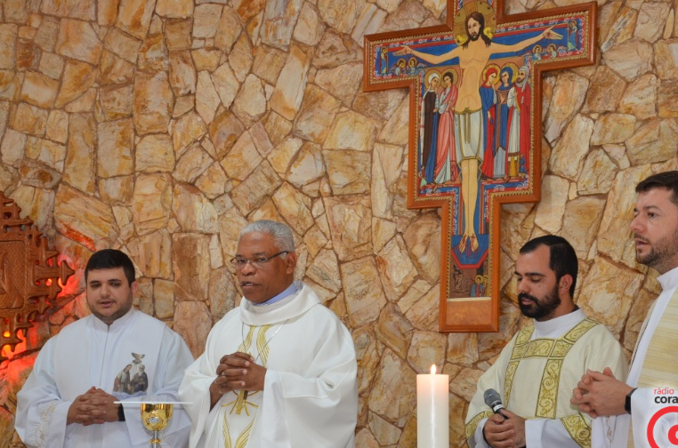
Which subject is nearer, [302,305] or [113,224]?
[302,305]

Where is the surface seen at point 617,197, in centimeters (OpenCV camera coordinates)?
(151, -14, 587)

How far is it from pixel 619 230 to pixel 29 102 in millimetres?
4435

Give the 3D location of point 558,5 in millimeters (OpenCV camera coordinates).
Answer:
(1256, -1250, 6206)

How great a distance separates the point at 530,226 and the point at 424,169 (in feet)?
2.36

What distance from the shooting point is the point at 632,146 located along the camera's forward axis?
5.86 m

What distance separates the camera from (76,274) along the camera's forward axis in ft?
25.0

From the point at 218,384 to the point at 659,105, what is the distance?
2.78 meters

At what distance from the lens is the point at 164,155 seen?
7.42 m

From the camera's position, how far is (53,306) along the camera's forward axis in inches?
300

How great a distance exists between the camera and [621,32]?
6.00m

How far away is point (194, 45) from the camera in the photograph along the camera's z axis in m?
7.44

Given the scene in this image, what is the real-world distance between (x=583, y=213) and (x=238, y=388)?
7.03 feet

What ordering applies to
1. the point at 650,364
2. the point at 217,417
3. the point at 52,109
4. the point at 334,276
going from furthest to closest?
the point at 52,109, the point at 334,276, the point at 217,417, the point at 650,364

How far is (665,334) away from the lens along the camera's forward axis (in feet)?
14.8

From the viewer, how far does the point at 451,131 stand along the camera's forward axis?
6.34 m

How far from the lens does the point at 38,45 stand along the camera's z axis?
8.01m

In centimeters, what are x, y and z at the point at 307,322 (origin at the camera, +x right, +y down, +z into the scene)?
(-17, 53, 581)

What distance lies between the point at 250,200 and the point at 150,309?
1.03 m

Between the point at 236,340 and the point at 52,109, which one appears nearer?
the point at 236,340

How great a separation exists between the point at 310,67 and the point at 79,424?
8.67 ft

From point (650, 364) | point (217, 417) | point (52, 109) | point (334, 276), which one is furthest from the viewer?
point (52, 109)

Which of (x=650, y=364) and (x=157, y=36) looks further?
(x=157, y=36)
